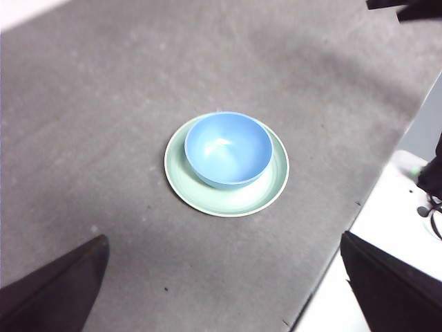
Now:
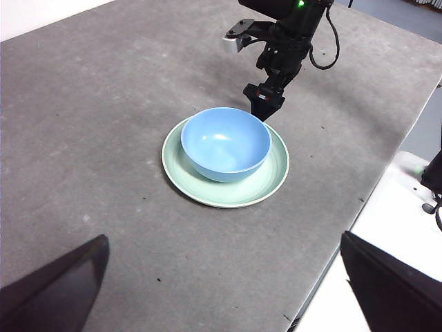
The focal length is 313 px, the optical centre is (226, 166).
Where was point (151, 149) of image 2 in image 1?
[153, 154]
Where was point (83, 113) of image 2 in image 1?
[84, 115]
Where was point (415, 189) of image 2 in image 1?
[411, 191]
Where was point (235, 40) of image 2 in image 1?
moved
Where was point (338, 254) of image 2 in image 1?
[334, 260]
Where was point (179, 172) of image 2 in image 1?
[182, 179]
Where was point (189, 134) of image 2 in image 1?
[193, 140]
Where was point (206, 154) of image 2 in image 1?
[207, 159]
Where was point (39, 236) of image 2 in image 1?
[51, 248]
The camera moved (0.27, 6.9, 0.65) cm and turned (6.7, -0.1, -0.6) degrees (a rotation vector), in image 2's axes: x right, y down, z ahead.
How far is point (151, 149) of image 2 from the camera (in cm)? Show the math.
Same point in image 1: (153, 154)
Lens distortion: small
With the camera's turn undone = (153, 154) rotated by (-6.7, 0.1, 0.6) degrees = (153, 190)
Shift in y = 190 − 149 = 41 px
Pixels from centre = 190 − 166 = 24 px
Depth = (focal length × move down − pixels from centre × move ahead) ÷ shift = (313 × 6.9 − 24 × 0.65) ÷ 41 = (2159.7 − 15.6) ÷ 41 = 2144.1 ÷ 41 = 52.3 cm
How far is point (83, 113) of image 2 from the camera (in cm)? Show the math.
Same point in image 1: (84, 115)
Lens distortion: small
With the camera's turn undone = (84, 115) rotated by (-6.7, 0.1, 0.6) degrees = (87, 151)
Shift in y = 151 − 113 = 38 px
Pixels from centre = 151 − 166 = -15 px
Depth = (focal length × move down − pixels from centre × move ahead) ÷ shift = (313 × 6.9 − (-15) × 0.65) ÷ 38 = (2159.7 − (-9.75)) ÷ 38 = 2169.45 ÷ 38 = 57.1 cm
